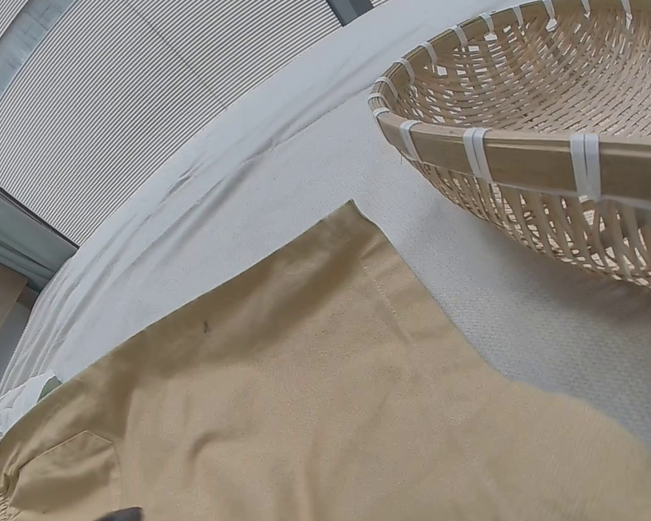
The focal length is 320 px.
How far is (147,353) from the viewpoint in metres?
0.219

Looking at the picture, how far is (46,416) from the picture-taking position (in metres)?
0.202

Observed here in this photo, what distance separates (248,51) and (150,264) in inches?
37.49

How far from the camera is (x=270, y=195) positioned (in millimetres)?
361

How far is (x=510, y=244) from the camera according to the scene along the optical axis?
16.5cm

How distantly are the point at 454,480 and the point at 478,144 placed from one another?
0.117m

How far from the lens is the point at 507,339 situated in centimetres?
13.4

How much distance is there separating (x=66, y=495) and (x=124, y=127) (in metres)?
1.207

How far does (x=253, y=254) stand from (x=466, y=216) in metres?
0.181

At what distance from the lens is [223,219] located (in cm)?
38.7

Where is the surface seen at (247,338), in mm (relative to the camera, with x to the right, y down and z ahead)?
(-51, 50, 204)

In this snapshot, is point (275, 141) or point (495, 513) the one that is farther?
point (275, 141)

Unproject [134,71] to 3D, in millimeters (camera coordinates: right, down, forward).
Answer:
(-604, -680, 959)

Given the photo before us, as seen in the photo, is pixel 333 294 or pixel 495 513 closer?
pixel 495 513

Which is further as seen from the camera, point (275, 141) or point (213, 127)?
point (213, 127)

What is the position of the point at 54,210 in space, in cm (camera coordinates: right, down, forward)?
(-106.3, -26.7, 106.6)

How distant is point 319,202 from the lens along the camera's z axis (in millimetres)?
297

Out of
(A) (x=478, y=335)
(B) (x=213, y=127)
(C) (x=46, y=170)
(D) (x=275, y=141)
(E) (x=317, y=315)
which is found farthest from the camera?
(C) (x=46, y=170)

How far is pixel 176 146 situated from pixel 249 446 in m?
1.209

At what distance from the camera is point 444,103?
0.229 meters

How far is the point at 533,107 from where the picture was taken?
0.236 meters

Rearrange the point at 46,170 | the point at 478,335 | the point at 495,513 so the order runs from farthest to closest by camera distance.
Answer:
the point at 46,170 > the point at 478,335 > the point at 495,513

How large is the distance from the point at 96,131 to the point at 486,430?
1362 mm
